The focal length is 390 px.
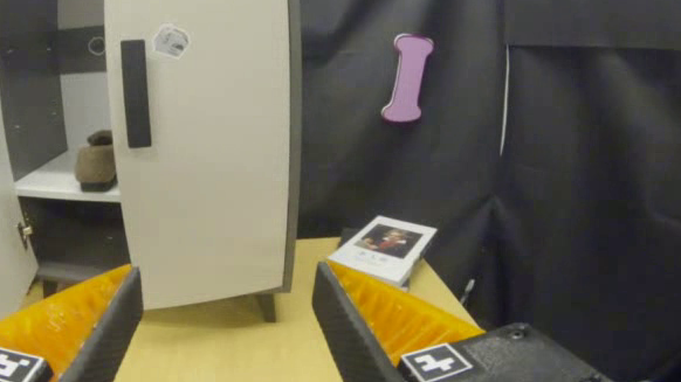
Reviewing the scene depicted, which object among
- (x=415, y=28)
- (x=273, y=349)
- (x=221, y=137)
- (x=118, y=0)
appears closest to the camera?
(x=118, y=0)

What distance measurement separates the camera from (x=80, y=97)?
67.6 centimetres

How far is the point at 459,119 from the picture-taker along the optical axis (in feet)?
3.898

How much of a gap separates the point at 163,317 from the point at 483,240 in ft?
3.844

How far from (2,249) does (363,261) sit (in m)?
0.707

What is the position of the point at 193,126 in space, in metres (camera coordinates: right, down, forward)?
(-0.198, -0.098, 0.472)

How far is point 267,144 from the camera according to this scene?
1.754 feet

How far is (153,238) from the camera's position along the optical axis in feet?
1.672

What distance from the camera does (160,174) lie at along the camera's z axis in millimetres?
478

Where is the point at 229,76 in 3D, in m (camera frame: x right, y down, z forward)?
(-0.145, -0.174, 0.465)

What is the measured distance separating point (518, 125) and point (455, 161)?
263 millimetres

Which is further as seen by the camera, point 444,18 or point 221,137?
point 444,18

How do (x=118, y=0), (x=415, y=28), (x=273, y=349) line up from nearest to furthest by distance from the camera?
(x=118, y=0) < (x=273, y=349) < (x=415, y=28)

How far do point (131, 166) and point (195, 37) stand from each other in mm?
221

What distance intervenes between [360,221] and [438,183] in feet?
0.983

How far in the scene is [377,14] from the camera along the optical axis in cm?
102.0

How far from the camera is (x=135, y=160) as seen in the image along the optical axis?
45.2 centimetres

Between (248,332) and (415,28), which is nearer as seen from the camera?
(248,332)

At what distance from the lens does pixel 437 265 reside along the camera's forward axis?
142.4 centimetres

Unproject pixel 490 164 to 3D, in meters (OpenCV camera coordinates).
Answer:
(0.546, -0.079, 1.265)

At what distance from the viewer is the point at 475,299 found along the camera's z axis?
1.438 meters

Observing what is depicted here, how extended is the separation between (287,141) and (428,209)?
87.6 centimetres
